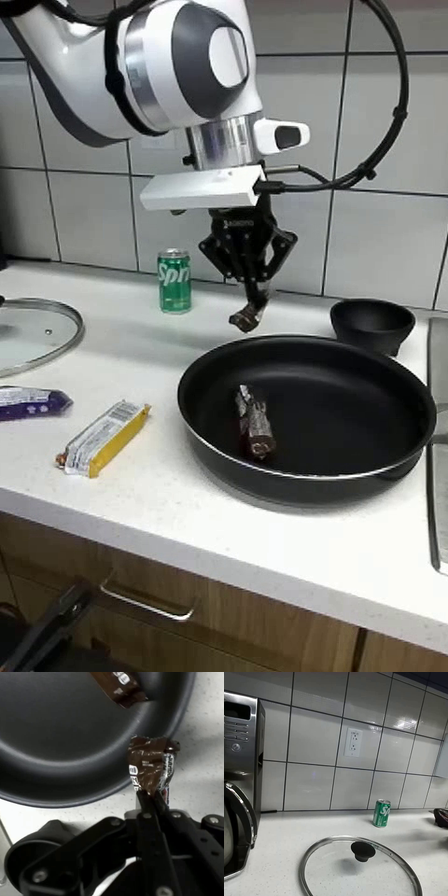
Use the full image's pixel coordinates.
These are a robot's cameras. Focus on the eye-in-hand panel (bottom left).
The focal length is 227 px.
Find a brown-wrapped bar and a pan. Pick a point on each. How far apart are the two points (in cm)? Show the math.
Brown-wrapped bar: at (149, 759), depth ≈ 15.2 cm
Pan: at (40, 728), depth ≈ 26.0 cm
Difference across the image ≈ 11.5 cm
Depth difference = 26.0 - 15.2 = 10.8 cm
Distance = sqrt(difference across the image^2 + depth difference^2) = sqrt(11.5^2 + 10.8^2) = 15.8 cm
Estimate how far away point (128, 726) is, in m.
0.243
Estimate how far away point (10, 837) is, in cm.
35.7
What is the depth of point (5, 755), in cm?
27.1
